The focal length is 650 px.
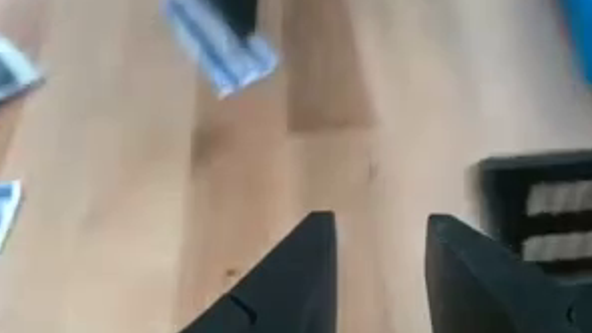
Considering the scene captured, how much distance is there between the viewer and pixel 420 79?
29.4cm

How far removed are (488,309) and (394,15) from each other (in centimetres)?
26.6

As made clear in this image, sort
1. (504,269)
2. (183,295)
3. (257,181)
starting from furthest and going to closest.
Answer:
(257,181), (183,295), (504,269)

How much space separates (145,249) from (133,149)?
54 mm

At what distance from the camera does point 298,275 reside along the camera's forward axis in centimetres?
8.1

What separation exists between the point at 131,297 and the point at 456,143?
5.61 inches

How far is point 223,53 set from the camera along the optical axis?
325mm

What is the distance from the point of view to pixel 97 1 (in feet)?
1.21

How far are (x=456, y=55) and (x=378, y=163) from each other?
72 mm

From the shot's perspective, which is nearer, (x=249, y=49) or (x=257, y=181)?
(x=257, y=181)

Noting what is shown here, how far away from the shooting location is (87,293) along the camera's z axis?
0.832 feet

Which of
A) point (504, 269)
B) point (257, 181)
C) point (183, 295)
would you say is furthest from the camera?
point (257, 181)

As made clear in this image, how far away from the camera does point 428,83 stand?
0.960 ft

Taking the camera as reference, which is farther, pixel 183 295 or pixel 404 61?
pixel 404 61

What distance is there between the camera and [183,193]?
0.28 metres

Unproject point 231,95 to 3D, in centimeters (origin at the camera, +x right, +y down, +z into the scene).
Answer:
(-3.0, -3.4, 30.6)

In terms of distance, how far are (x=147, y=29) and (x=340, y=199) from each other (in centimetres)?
15.4

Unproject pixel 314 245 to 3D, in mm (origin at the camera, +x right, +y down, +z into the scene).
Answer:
(3, 11, 92)

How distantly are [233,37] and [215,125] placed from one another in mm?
59

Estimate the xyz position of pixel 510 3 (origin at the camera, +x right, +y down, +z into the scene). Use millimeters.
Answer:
(107, -81, 316)

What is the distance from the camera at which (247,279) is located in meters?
0.08

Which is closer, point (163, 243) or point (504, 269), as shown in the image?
point (504, 269)

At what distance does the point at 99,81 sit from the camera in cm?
32.6
